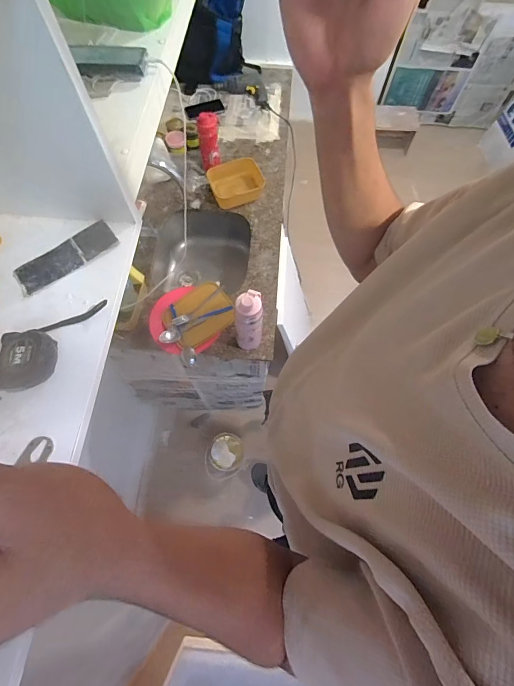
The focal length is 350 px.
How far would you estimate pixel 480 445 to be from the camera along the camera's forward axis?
0.20m

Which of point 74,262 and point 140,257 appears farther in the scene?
point 140,257

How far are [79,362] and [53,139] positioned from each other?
281mm

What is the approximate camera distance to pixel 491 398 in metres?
0.21

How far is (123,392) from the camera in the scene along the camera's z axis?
203.9cm

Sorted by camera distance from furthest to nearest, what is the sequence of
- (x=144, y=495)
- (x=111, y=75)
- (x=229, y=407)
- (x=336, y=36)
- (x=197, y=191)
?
1. (x=229, y=407)
2. (x=144, y=495)
3. (x=197, y=191)
4. (x=111, y=75)
5. (x=336, y=36)

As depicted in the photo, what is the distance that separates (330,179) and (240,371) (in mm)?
1056

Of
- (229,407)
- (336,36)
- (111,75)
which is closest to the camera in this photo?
(336,36)

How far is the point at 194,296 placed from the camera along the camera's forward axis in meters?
1.10

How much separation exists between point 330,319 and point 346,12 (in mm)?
315

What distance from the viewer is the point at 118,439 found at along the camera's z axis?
1873 mm

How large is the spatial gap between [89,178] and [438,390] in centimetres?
48.8

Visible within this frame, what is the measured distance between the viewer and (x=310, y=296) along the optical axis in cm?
223.9

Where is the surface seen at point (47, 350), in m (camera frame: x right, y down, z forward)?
(-0.269, 0.009, 0.448)

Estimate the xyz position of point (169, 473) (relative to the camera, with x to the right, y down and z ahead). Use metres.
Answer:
(-0.457, 0.668, 1.869)

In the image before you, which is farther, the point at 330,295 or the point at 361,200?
the point at 330,295

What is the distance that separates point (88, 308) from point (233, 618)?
0.40 meters

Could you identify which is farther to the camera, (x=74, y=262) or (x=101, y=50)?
(x=101, y=50)

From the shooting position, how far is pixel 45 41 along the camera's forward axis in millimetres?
309

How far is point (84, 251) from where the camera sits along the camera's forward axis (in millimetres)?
522

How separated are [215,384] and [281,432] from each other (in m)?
1.10

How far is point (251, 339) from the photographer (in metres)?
1.06

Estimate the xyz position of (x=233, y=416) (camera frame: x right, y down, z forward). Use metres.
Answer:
(-0.136, 0.409, 2.028)
